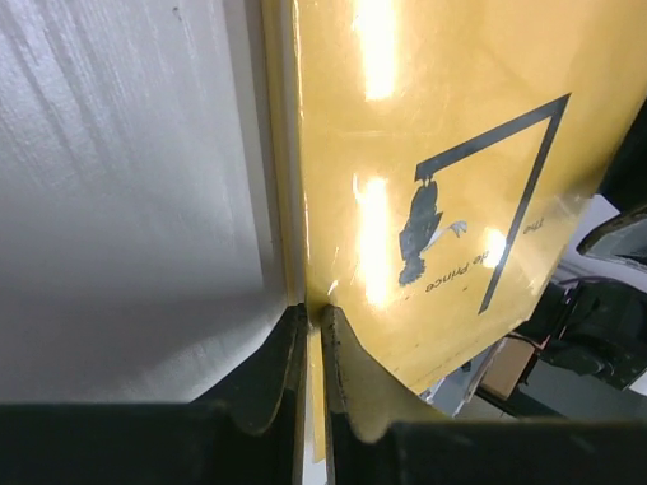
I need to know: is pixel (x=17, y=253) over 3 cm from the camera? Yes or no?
Yes.
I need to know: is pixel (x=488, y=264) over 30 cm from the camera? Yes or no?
No.
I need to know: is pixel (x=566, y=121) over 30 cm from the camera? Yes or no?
No.
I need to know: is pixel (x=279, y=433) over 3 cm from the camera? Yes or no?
Yes.
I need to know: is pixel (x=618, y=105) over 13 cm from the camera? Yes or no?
Yes.
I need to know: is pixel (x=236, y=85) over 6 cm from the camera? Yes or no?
Yes.
